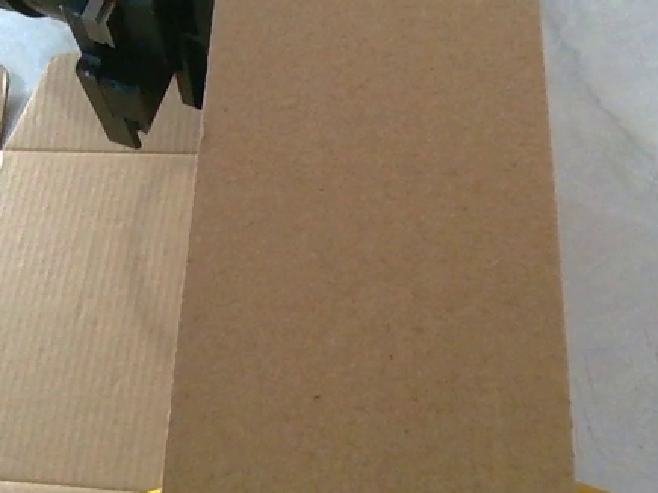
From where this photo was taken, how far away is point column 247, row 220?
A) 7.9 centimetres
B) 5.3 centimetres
A)
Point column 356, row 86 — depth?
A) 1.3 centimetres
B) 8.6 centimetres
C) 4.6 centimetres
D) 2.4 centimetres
B)
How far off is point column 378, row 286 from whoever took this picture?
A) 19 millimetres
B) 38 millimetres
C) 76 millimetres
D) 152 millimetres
C)
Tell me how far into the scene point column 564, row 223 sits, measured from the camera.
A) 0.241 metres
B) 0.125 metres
A)
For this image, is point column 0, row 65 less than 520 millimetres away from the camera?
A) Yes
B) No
A)
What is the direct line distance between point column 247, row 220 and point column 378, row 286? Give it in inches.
0.8 inches
